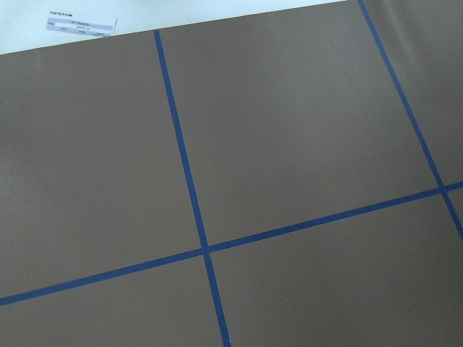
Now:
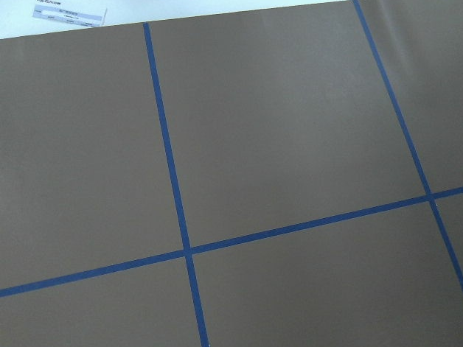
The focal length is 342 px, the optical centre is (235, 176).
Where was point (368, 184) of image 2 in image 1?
[380, 178]
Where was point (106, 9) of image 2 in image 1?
[116, 19]
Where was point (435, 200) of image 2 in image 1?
[448, 192]
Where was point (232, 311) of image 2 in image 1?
[251, 307]
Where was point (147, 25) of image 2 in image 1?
[157, 32]
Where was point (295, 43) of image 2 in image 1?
[302, 44]
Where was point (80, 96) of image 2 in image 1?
[96, 102]
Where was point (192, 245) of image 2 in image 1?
[209, 244]
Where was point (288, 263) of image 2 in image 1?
[305, 258]
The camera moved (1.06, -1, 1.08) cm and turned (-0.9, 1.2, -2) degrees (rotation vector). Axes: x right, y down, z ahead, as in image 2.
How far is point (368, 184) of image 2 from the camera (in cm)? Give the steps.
In image 1: (380, 178)
Lens distortion: small
Corrected for the turn = (380, 178) rotated by (0.9, -1.2, 2) degrees = (372, 178)
Disparity in y = 178 - 184 = -6 px, too small to triangulate
Depth ~ 56.1 cm
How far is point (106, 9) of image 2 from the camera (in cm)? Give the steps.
In image 1: (116, 19)
Lens distortion: small
Corrected for the turn = (116, 19) rotated by (0.9, -1.2, 2) degrees = (113, 7)
Disparity in x = 113 - 106 = 7 px, too small to triangulate
Depth ~ 72.3 cm
